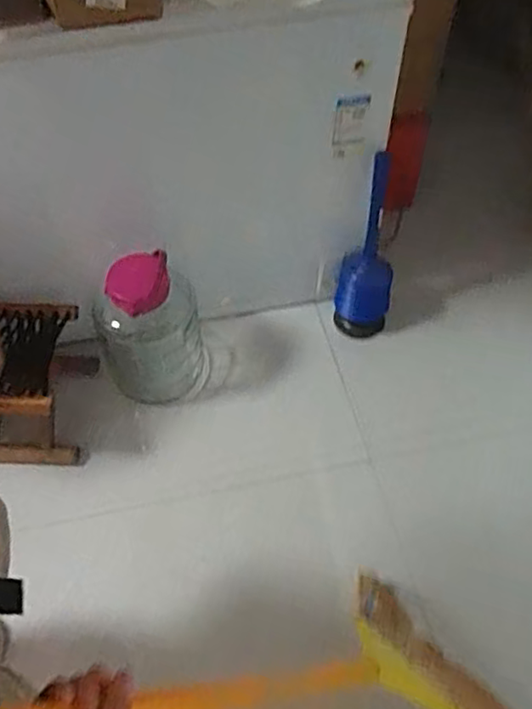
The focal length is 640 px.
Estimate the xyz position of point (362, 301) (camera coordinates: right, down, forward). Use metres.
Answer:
(0.222, -0.129, 1.511)

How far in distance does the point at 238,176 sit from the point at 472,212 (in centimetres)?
91.1

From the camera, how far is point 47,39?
2.994ft

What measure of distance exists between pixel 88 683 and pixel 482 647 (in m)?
1.049

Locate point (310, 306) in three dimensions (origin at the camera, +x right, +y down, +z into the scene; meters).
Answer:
(0.106, -0.122, 1.573)

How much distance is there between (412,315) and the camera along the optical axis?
1.642 meters

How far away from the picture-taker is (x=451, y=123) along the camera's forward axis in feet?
6.046

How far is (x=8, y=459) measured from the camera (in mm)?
1380

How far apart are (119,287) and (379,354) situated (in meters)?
0.665

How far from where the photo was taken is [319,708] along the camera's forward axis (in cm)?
144.9

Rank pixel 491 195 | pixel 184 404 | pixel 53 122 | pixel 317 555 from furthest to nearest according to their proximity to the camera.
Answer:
1. pixel 491 195
2. pixel 184 404
3. pixel 317 555
4. pixel 53 122

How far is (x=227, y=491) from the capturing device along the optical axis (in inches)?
55.41

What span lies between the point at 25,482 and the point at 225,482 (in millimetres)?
421

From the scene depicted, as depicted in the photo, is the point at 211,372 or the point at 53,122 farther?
the point at 211,372

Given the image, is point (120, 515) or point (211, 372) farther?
point (211, 372)

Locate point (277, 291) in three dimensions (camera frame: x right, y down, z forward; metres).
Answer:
(0.026, -0.157, 1.542)

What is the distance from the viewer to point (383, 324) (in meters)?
1.617

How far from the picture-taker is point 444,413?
152.3 cm

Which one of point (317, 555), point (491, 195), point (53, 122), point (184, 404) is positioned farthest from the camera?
point (491, 195)

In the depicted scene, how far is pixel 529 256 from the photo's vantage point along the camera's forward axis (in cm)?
182.6

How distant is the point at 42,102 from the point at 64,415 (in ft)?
2.315

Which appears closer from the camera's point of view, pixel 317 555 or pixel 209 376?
pixel 317 555

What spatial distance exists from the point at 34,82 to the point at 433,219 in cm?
136.3
